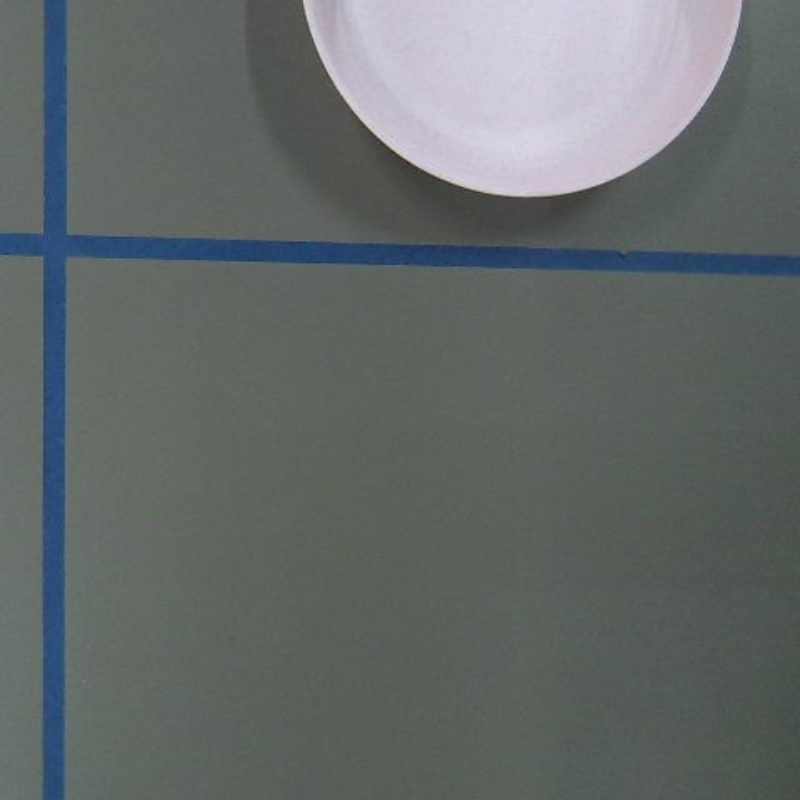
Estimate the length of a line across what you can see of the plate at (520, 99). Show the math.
Physical size ≈ 16.3 cm
Edge pixels: (344, 98), (707, 98)
Size in pixels = 707 − 344 = 363 px
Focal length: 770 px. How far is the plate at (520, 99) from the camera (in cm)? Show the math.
Depth = focal length × physical size / size in pixels = 770 × 16.3 / 363 = 34.6 cm
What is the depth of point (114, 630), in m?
0.365
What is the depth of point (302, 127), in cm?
35.9
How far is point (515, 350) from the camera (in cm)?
37.2
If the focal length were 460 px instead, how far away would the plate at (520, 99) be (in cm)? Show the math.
Depth = focal length × physical size / size in pixels = 460 × 16.3 / 363 = 20.7 cm
